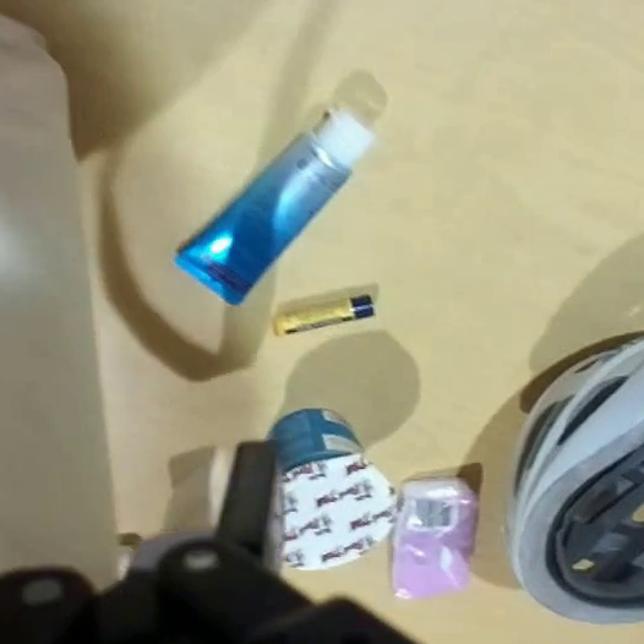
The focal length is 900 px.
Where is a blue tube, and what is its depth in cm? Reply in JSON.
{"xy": [272, 209], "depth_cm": 55.7}
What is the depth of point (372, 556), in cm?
75.0
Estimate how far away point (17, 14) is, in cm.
49.4
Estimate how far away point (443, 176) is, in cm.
58.7
